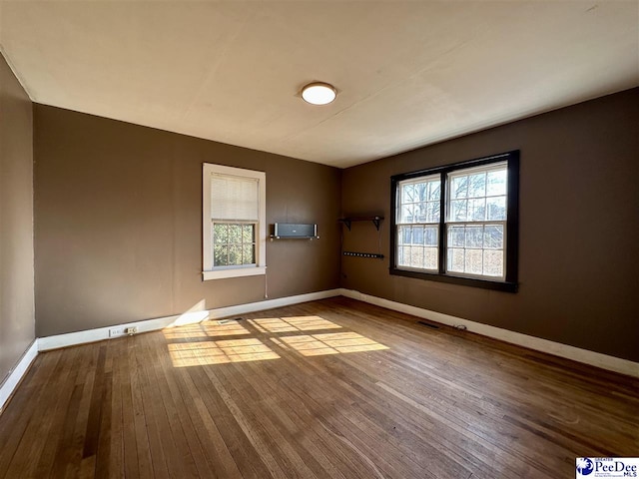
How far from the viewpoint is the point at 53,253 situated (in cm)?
294

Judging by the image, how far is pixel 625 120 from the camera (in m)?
2.49

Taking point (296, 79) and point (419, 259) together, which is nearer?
point (296, 79)

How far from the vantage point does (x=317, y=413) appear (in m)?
1.94

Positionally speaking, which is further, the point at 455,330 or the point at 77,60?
the point at 455,330

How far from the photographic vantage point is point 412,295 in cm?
427

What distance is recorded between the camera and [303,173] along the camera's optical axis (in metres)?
5.04

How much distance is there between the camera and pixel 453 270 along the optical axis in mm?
3812

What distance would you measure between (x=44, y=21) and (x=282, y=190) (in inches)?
129

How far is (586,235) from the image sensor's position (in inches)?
106

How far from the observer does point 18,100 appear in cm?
238

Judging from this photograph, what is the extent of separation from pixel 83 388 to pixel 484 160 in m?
4.85

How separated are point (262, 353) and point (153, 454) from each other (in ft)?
4.56

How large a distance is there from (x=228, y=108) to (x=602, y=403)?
4281 millimetres

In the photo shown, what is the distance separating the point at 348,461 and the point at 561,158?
3.50 meters

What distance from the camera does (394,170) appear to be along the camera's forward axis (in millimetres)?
4590

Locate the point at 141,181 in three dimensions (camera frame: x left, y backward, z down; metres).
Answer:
(2.31, -3.44, -0.76)

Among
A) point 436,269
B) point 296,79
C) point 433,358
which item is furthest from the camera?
point 436,269

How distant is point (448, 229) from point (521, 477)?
294 cm

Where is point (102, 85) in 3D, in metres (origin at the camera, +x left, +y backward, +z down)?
(2.03, -2.47, -1.44)

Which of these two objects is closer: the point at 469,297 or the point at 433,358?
the point at 433,358

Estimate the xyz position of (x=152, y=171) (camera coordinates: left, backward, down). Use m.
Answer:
(2.22, -3.52, -0.91)

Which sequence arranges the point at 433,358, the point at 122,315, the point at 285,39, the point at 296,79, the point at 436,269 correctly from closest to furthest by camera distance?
the point at 285,39 → the point at 296,79 → the point at 433,358 → the point at 122,315 → the point at 436,269
